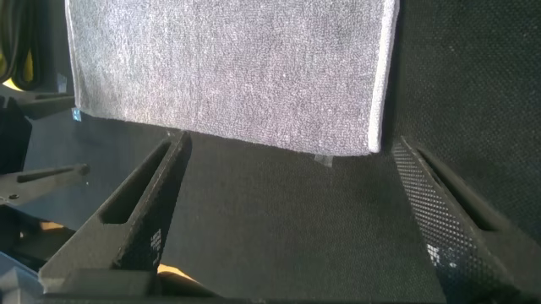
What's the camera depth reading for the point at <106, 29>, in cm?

27.4 centimetres

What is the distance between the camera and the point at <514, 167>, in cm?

15.1 centimetres

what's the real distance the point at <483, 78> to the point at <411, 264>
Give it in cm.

12.7 centimetres

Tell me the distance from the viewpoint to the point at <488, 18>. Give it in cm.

14.3 centimetres

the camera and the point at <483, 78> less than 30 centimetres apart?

yes

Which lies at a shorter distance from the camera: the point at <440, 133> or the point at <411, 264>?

the point at <440, 133>

